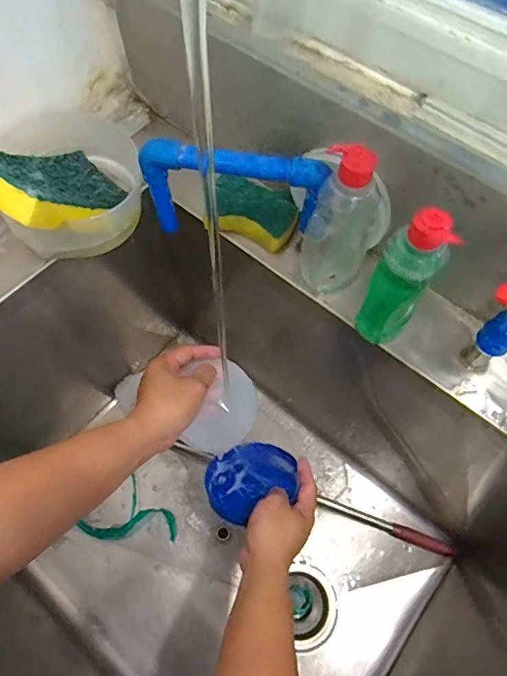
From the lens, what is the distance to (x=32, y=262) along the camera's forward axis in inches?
18.90

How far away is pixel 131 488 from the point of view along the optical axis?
732mm

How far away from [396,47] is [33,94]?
381mm

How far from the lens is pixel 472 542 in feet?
2.383

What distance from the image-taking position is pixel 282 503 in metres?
0.493

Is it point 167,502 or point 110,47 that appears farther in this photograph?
point 167,502

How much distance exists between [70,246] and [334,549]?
23.49 inches

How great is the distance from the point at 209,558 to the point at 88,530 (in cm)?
19.5

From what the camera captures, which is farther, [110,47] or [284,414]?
[284,414]

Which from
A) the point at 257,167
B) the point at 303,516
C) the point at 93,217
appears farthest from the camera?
the point at 303,516

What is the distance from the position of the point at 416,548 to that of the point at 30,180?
2.376ft

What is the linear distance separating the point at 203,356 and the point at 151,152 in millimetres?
216

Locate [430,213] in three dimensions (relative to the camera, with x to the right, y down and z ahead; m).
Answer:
(0.128, -0.090, 0.326)

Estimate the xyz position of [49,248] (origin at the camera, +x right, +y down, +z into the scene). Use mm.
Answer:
(-210, -92, 464)

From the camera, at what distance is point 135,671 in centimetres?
63.9

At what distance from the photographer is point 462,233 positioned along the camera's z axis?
39.9 cm

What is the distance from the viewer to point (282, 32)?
0.444m

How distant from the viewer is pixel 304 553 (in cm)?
72.4

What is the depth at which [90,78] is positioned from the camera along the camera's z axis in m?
0.538

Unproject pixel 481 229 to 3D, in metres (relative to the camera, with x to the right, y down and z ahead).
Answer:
(0.194, -0.092, 0.383)

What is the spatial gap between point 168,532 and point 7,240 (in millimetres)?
491

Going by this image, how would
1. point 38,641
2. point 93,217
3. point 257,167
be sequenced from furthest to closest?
1. point 38,641
2. point 93,217
3. point 257,167

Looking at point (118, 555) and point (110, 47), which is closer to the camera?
point (110, 47)
